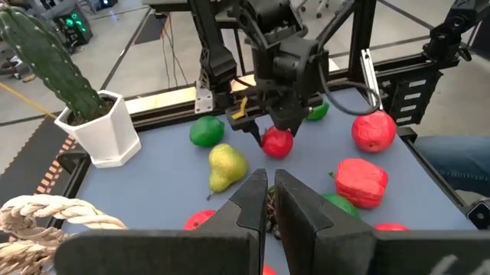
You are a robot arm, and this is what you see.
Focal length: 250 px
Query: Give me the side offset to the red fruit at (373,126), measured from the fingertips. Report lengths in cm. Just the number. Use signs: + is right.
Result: 23.1
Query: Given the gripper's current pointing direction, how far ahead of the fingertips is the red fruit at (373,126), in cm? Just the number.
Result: 35.9
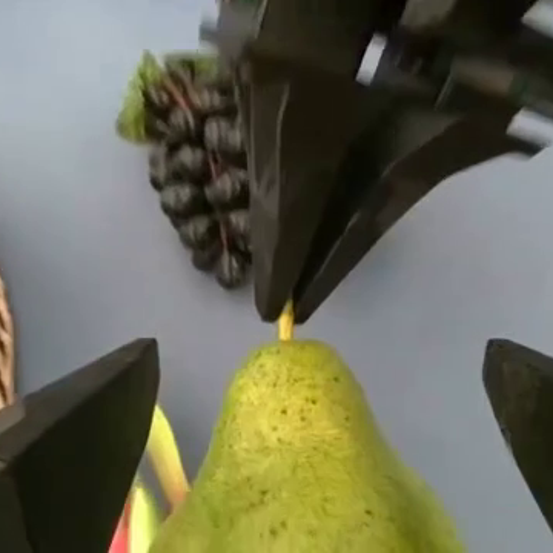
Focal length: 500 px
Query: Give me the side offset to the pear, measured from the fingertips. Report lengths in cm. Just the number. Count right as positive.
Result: -0.3
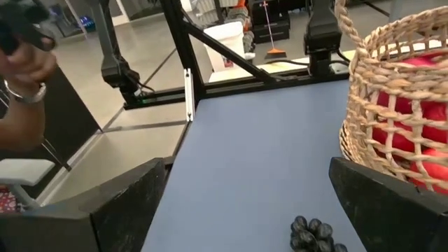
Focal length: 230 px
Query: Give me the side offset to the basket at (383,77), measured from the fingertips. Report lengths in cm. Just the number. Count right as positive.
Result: 15.8
